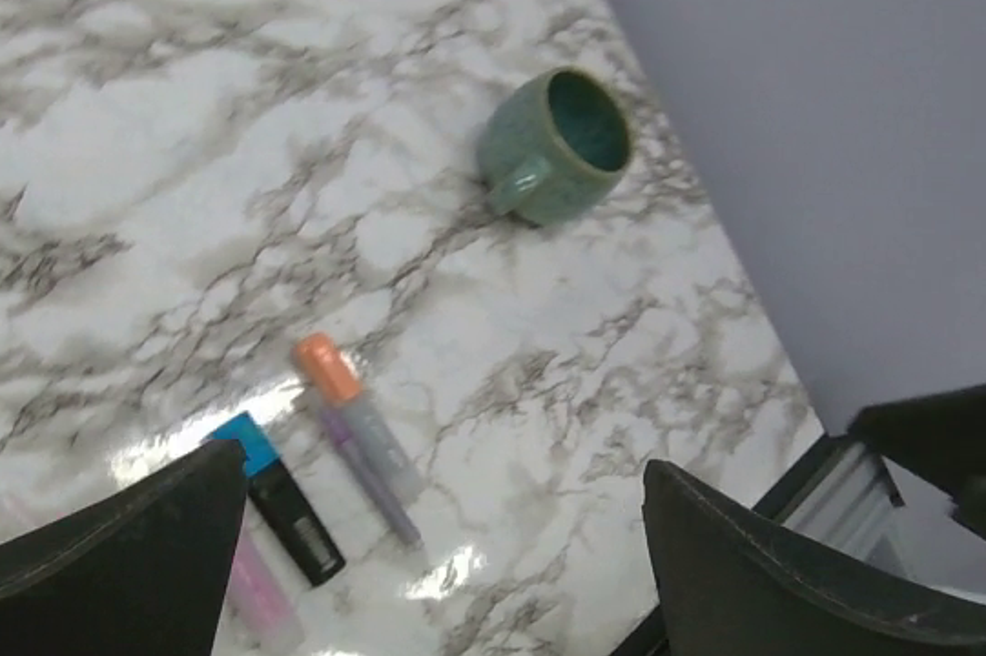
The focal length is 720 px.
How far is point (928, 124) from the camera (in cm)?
62.4
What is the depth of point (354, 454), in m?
0.430
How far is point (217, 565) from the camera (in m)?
0.145
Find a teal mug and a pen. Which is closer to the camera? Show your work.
Teal mug: pixel (556, 143), depth: about 49.4 cm
Pen: pixel (332, 421), depth: about 42.7 cm
Comparison: 42.7 < 49.4
Closer: pen
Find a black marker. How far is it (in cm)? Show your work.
Position in the image: (276, 494)
Edges: (228, 420), (328, 577)
Size in pixels = sqrt((328 - 228)^2 + (577 - 420)^2) = 186 px
Real size: about 10.3 cm
Distance = focal length * real size / size in pixels = 720 * 10.3 / 186 = 39.9 cm
